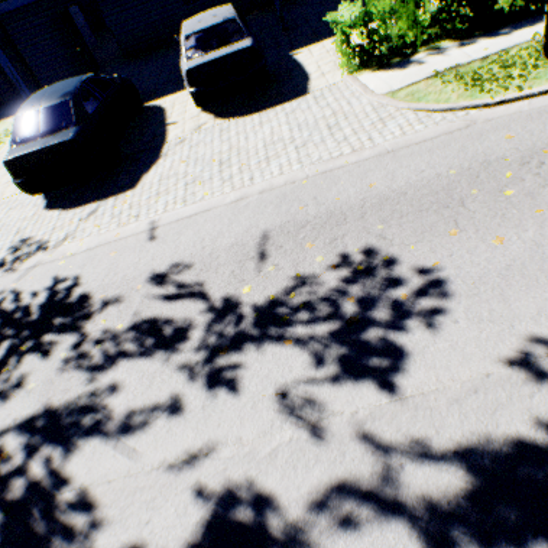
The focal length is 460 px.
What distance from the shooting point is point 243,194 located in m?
7.74

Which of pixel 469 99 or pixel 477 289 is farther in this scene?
pixel 469 99

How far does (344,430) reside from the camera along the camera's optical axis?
13.4ft

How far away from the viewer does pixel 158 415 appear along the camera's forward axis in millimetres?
4885

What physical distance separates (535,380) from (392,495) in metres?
1.57

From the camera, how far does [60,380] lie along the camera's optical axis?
19.0ft

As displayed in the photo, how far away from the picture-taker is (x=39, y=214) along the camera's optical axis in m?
9.64

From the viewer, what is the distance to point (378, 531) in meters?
3.39

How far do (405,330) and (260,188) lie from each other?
395 cm

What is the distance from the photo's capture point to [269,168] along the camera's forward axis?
8.12m

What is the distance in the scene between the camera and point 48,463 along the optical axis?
490 centimetres

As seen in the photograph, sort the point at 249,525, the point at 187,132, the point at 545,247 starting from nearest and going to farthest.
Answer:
the point at 249,525 < the point at 545,247 < the point at 187,132

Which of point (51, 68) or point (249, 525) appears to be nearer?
point (249, 525)

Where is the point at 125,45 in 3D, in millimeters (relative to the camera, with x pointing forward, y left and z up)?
(18396, 5713, 8834)

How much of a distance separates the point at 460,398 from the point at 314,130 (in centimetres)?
608

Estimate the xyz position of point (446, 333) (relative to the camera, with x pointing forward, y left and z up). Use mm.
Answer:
(4472, -1705, -587)

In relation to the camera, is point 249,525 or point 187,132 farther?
point 187,132

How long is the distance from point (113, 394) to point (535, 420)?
4.29 meters

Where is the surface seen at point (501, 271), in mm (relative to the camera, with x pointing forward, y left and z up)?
(4818, -2430, 29)

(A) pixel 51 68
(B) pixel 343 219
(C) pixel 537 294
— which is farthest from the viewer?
(A) pixel 51 68

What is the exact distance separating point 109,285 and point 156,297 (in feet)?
3.42

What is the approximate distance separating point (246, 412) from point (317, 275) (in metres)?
1.94

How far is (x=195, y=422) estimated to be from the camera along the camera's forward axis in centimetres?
466
